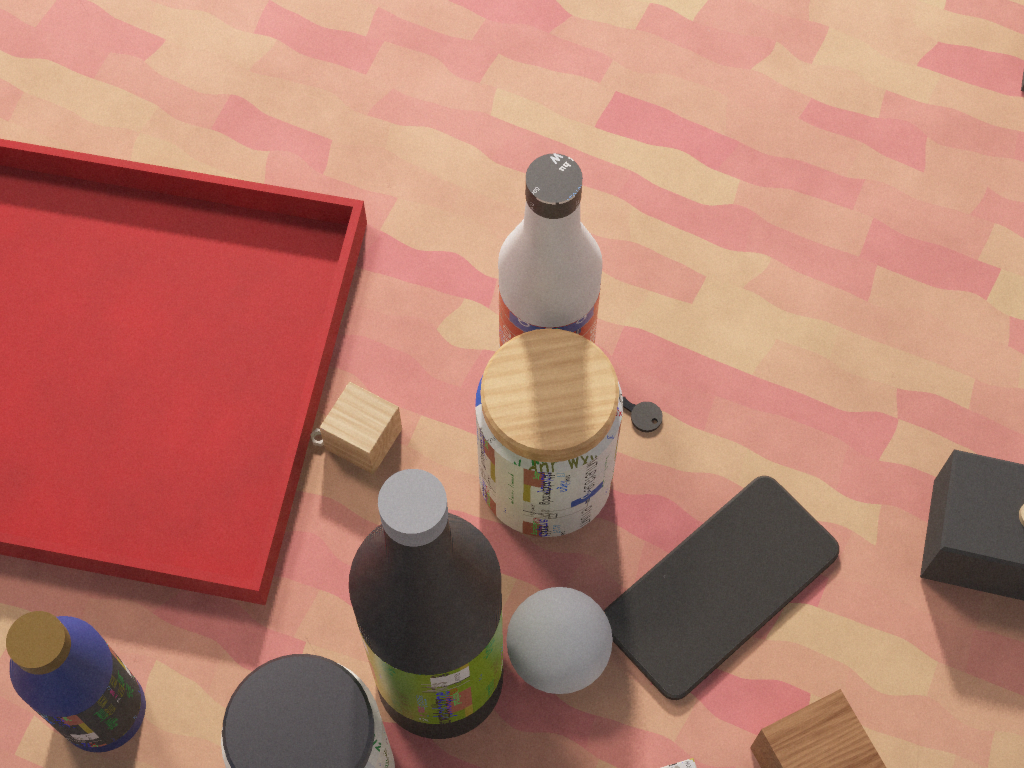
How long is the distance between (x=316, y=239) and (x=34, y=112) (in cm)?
22.7

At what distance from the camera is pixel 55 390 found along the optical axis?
3.510 ft

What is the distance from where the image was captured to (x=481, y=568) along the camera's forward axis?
80.6cm

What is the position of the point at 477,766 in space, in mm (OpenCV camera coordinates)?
(-20, 224, 974)

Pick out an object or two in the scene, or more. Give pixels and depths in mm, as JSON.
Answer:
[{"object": "phone", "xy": [720, 586], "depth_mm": 1010}, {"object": "block", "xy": [361, 427], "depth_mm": 1024}]

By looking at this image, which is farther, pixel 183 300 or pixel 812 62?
pixel 812 62

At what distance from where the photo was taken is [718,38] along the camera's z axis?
118.6 cm

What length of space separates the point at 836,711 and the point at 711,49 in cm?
49.0

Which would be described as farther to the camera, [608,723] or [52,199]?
[52,199]

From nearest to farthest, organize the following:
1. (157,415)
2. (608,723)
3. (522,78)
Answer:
(608,723)
(157,415)
(522,78)

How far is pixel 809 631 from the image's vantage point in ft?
3.305

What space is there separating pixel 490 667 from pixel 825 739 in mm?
196

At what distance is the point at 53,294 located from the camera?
1.098 m

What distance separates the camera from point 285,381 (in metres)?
1.072

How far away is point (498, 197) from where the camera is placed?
113.2 cm

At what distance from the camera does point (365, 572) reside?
804mm

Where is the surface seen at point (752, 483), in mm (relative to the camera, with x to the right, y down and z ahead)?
(150, 62, 1038)

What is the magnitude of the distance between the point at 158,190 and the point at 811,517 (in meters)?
0.485
